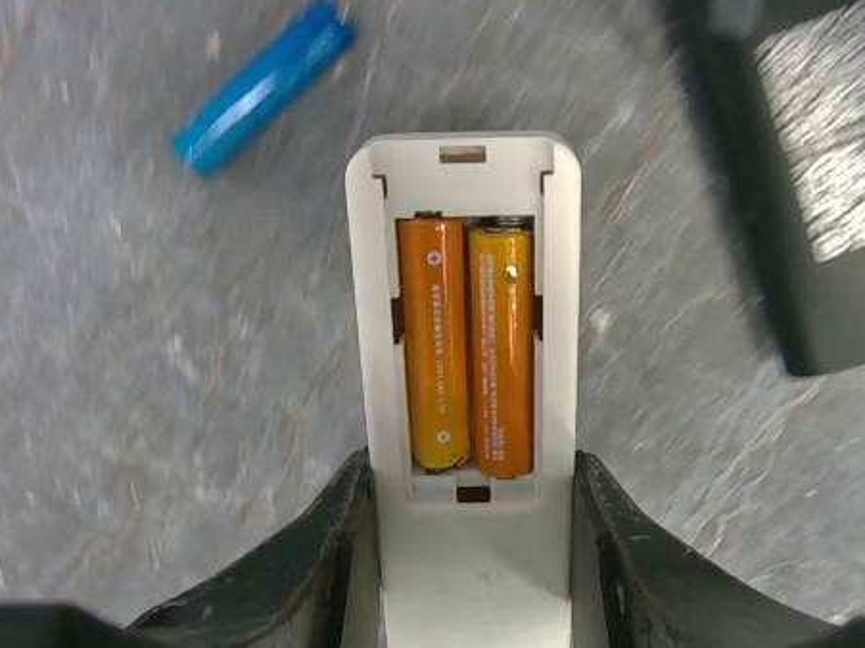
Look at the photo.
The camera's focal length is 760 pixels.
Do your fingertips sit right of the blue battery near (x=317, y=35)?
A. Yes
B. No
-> A. Yes
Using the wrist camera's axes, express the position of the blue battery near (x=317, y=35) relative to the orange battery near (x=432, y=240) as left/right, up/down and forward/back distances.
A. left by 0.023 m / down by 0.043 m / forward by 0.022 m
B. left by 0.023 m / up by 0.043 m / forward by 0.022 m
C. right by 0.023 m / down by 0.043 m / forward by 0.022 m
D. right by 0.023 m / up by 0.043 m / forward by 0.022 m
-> B. left by 0.023 m / up by 0.043 m / forward by 0.022 m
